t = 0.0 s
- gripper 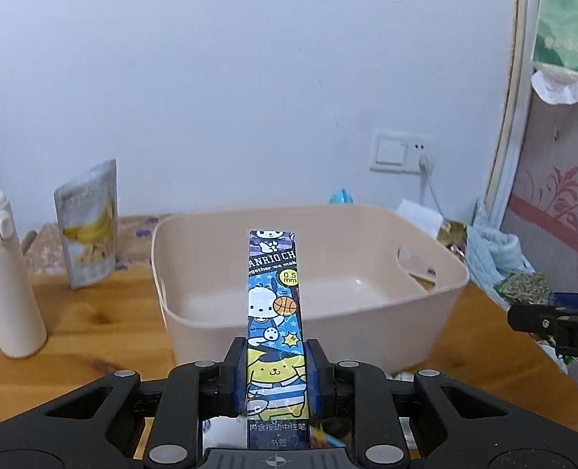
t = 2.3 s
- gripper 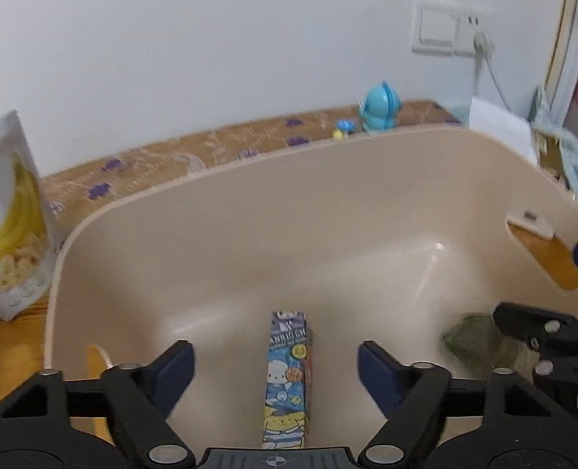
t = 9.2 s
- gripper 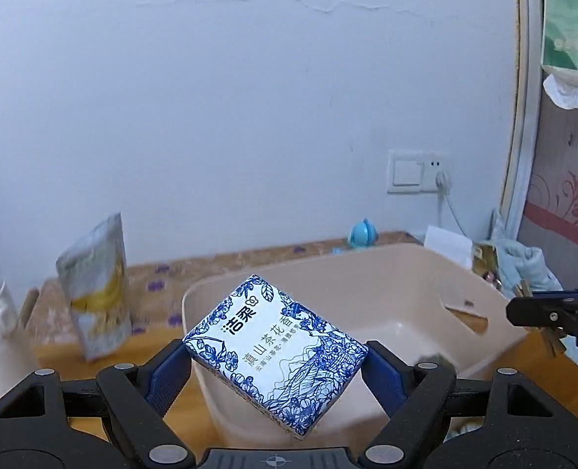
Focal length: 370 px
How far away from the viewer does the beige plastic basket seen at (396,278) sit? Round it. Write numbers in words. forty-four centimetres
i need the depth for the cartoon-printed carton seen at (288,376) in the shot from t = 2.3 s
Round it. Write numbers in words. twenty-one centimetres
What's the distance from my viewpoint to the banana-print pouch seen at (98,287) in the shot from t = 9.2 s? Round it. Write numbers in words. thirty-eight centimetres
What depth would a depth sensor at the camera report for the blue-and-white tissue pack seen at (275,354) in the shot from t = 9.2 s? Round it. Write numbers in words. thirteen centimetres
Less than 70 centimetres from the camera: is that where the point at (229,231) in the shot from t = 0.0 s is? yes
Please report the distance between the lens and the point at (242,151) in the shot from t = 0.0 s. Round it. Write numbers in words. sixty-eight centimetres
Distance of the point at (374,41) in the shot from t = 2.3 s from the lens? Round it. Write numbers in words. forty-seven centimetres
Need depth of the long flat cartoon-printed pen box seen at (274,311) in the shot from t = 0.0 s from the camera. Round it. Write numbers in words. fourteen centimetres
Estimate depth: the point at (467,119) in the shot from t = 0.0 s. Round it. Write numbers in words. eighty centimetres
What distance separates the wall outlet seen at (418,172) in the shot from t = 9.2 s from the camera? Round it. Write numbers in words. seventy-four centimetres
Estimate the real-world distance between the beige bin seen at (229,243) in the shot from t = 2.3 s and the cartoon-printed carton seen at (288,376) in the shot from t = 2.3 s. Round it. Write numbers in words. nine centimetres
